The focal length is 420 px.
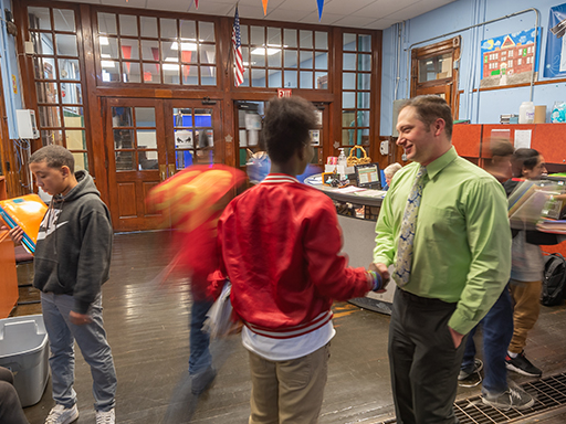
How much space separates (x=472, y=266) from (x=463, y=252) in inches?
2.9

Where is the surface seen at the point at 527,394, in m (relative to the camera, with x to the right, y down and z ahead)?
(1.48, 1.09, 2.46)

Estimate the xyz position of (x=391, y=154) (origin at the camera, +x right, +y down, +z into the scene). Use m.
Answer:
(2.09, -1.10, 7.79)

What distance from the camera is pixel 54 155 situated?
2098 mm

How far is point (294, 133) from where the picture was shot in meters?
1.33

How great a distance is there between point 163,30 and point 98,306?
18.3 ft

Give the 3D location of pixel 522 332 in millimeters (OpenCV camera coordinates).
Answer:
(1575, 787, 2682)

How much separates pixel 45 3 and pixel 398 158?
240 inches

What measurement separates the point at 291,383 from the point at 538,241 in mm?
1824

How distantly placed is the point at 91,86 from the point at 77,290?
17.3ft

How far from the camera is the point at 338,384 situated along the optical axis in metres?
2.64

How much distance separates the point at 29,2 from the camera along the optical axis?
6074mm

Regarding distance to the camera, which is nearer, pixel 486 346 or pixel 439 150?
pixel 439 150

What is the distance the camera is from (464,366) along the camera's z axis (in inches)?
106

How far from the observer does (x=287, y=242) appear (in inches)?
51.5

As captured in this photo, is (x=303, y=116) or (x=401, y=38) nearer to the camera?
(x=303, y=116)

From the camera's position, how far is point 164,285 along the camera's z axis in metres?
4.30

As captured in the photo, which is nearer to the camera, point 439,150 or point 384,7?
point 439,150

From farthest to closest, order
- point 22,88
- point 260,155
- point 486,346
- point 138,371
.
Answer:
point 22,88 → point 138,371 → point 486,346 → point 260,155

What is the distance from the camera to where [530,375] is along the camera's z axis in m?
2.68

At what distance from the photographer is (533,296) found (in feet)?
8.44

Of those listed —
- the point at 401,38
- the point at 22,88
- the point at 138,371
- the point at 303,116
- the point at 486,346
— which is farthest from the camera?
the point at 401,38

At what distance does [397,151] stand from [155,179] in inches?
170
